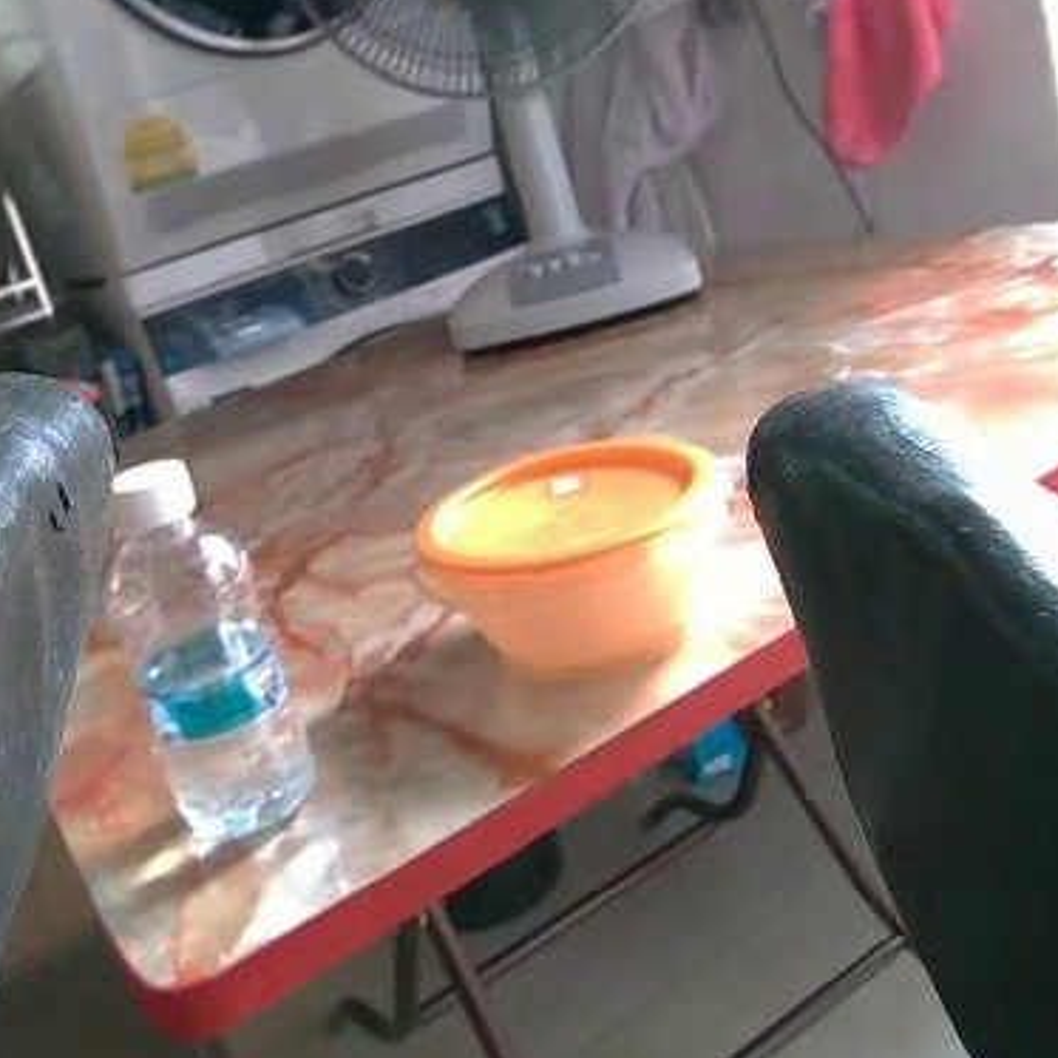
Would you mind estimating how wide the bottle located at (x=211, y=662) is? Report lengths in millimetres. 52 millimetres
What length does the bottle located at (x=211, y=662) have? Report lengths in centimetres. 14.4 centimetres
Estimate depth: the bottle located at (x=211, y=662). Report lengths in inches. 16.3 inches
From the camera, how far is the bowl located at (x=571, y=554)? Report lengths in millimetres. 428 millimetres
